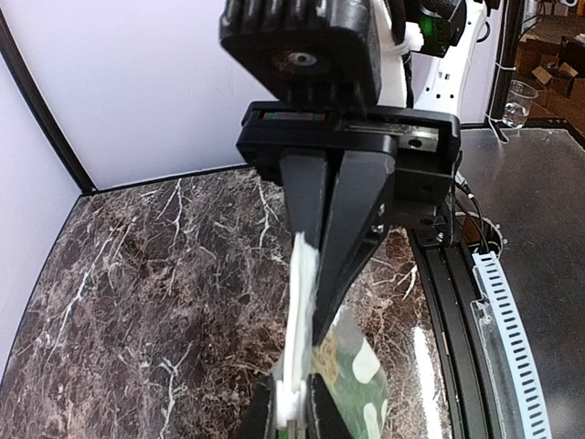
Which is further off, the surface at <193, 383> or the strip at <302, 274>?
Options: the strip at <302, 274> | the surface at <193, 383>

the surface at <193, 383>

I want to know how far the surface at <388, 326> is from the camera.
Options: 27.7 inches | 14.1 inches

14.1 inches

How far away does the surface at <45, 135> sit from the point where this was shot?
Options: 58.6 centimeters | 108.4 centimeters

58.6 centimeters

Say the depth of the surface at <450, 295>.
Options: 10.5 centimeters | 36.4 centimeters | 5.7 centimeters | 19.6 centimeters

36.4 centimeters

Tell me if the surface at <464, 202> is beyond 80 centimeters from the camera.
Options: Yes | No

No

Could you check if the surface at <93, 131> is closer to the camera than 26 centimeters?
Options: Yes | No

No

